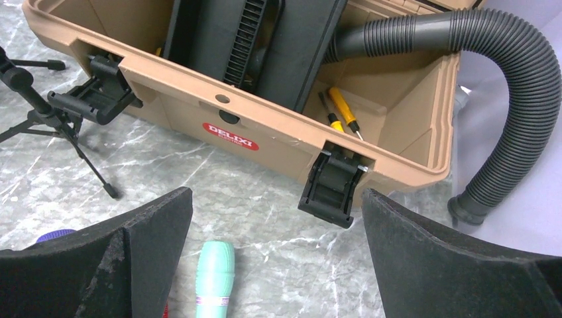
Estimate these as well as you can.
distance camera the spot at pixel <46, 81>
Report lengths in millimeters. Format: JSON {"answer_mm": 440}
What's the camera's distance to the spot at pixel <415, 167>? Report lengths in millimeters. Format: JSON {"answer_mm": 268}
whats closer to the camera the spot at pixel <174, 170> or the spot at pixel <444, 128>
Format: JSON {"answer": "spot at pixel <444, 128>"}
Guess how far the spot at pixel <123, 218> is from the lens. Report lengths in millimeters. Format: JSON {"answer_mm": 99}
